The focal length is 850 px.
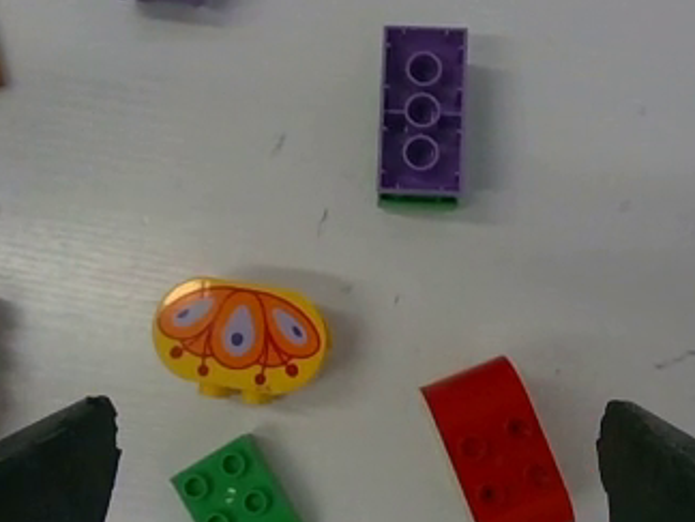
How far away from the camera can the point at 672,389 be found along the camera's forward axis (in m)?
0.324

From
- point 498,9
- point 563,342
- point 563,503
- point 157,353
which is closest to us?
point 563,503

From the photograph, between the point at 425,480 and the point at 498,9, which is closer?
the point at 425,480

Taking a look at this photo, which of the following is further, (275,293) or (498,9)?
(498,9)

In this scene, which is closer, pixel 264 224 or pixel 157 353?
pixel 157 353

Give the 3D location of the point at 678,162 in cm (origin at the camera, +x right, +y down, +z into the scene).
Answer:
(13.4, -4.0, 33.8)

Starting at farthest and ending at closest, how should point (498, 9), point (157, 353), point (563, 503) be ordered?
point (498, 9)
point (157, 353)
point (563, 503)

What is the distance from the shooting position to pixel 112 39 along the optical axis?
35.9 cm

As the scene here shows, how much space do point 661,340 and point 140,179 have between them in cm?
21.9

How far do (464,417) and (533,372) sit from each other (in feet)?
0.209

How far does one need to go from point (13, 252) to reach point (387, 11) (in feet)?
0.594

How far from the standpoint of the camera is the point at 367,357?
332mm

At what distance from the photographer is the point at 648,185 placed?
1.106 ft

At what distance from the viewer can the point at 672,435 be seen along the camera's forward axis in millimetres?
118

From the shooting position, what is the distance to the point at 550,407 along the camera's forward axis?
32.5cm

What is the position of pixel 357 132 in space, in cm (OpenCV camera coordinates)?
(0.4, -5.2, 34.7)

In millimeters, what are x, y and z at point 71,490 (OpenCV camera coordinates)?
(-43, 36, 130)

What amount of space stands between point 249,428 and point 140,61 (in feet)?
0.516

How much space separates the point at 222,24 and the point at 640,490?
0.941 ft

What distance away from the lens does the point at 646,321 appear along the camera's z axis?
12.93 inches

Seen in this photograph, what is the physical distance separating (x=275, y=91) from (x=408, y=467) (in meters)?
0.161

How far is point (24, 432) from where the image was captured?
127 mm

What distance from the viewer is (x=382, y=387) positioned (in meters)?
0.330
